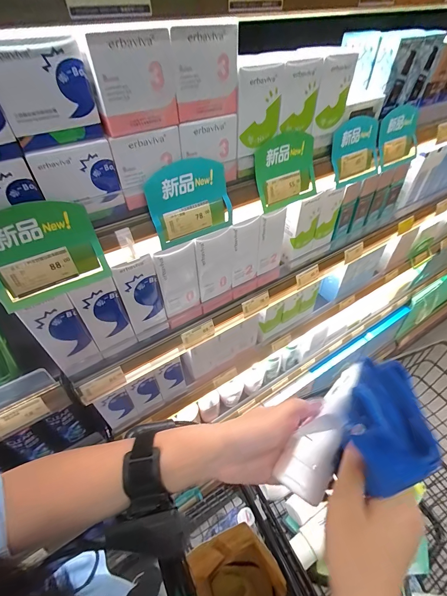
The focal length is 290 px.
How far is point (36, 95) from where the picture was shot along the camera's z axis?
23.9 cm

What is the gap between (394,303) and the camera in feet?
3.819

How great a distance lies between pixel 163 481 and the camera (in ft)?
0.898

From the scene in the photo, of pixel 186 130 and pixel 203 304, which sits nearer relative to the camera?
pixel 186 130

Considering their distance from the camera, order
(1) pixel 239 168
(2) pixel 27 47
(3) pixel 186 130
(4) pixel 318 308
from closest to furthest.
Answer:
(2) pixel 27 47 → (3) pixel 186 130 → (1) pixel 239 168 → (4) pixel 318 308

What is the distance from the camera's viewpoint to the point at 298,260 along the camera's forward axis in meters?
0.602

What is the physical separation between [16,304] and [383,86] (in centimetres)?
60.8

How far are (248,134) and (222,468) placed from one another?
15.04 inches

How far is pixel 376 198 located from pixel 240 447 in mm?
612

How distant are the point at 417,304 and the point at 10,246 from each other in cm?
144.3

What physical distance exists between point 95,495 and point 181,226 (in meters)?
0.303

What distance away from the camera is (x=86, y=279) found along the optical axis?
0.334 meters

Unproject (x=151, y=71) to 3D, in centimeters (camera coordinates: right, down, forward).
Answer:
(-6.7, -21.1, 27.2)

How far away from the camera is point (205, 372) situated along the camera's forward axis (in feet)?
2.156

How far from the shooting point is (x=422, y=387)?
70.7 centimetres

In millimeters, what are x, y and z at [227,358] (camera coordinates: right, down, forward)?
(9, 141, 678)

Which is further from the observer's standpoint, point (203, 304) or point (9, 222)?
point (203, 304)

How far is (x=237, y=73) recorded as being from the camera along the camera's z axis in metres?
0.323

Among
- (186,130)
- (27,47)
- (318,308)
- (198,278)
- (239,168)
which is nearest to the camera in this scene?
(27,47)

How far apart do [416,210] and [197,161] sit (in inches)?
26.84

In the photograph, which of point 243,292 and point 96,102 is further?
point 243,292

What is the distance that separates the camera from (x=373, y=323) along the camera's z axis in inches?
44.68

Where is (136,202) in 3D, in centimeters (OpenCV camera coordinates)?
(-10.2, -11.2, 34.2)
